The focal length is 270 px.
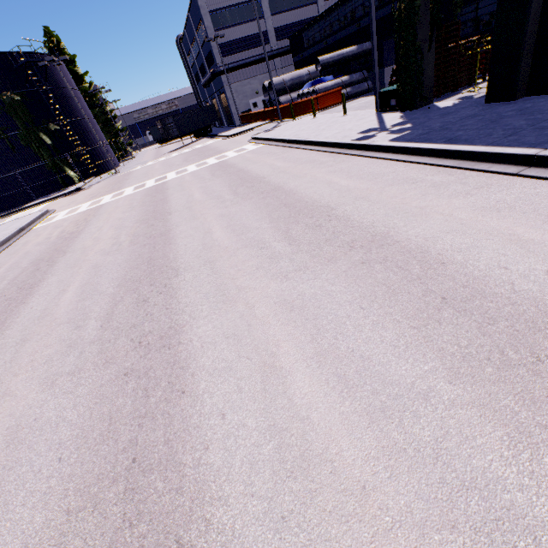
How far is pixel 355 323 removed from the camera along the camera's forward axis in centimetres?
332

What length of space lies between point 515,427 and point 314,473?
1553 mm

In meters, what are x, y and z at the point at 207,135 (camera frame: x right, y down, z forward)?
(-9.87, -20.57, 40.75)

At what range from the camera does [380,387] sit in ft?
8.50

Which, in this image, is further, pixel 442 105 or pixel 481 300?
pixel 442 105

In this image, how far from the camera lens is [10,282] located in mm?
8445

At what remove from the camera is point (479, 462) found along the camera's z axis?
1.95m

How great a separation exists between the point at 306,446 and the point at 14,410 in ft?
13.2

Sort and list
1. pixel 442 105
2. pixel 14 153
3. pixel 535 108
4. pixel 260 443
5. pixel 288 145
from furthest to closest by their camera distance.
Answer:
pixel 14 153, pixel 288 145, pixel 442 105, pixel 535 108, pixel 260 443

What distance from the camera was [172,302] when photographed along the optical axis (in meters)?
4.86

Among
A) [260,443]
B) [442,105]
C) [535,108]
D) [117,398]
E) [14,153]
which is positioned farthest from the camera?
[14,153]

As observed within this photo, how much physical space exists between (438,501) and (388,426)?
538 millimetres

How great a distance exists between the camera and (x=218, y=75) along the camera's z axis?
3659cm

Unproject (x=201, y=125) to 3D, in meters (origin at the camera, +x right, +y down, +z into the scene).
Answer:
(-10.47, -21.50, 39.66)

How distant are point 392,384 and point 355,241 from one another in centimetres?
281

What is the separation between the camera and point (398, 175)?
6.95 meters

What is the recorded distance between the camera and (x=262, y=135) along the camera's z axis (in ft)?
65.6

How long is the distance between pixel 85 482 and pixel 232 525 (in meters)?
1.60

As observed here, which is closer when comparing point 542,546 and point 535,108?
point 542,546

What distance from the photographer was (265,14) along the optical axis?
36156mm

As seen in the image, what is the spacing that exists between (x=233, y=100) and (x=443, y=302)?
42753 millimetres

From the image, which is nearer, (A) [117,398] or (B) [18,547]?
(B) [18,547]

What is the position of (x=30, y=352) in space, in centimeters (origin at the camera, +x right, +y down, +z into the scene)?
(-426, 137, 480)
